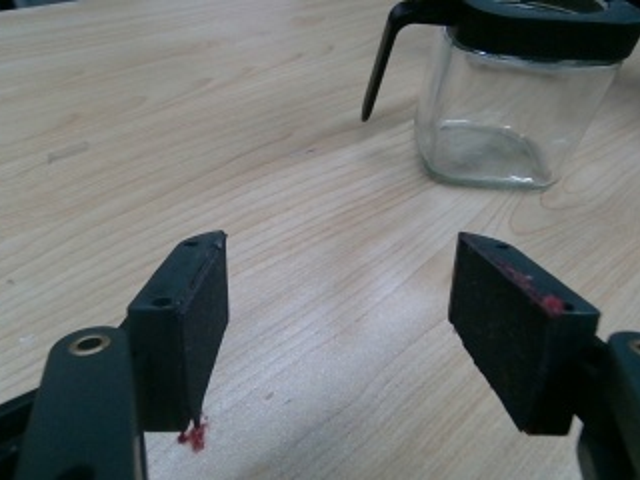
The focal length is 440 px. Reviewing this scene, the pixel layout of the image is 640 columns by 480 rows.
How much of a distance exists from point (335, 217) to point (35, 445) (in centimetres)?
16.5

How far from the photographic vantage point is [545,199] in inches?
8.80

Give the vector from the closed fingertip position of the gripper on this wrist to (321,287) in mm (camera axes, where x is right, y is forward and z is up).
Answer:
(-4, 57, -11)

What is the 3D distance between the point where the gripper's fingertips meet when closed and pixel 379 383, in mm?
51

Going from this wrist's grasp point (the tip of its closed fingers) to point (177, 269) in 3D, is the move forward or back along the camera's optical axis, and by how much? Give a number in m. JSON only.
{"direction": "back", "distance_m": 0.034}

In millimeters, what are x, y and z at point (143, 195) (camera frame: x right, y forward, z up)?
(-85, 204, 22)

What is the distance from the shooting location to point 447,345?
0.155 metres

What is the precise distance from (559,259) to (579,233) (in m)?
0.024

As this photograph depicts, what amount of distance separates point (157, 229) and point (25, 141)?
11.3 cm

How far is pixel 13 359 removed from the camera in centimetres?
13.8

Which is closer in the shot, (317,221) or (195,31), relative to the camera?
(317,221)

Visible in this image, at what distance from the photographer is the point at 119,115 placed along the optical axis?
258 mm

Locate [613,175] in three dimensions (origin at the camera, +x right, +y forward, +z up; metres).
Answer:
(0.160, 0.244, 0.036)

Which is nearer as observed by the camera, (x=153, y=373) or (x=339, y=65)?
(x=153, y=373)

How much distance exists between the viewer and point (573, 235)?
0.204 metres

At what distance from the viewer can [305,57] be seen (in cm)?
34.2

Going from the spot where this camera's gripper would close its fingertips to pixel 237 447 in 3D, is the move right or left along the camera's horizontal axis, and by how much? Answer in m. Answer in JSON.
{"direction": "left", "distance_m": 0.028}

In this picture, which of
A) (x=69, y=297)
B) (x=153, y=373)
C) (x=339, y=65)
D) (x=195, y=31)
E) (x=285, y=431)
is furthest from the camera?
(x=195, y=31)

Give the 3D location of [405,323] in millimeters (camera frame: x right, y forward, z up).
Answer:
(31, 161, -30)

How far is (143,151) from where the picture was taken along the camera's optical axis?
0.758ft

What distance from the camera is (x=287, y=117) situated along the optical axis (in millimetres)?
270

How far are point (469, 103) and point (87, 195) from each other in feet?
0.601

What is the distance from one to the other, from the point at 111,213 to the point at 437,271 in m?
0.146

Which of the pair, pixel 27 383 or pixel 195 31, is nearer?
pixel 27 383

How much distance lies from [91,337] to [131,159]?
182mm

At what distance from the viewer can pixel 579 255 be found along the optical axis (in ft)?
0.639

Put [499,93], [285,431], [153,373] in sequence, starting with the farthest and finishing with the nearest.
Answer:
[499,93] → [285,431] → [153,373]
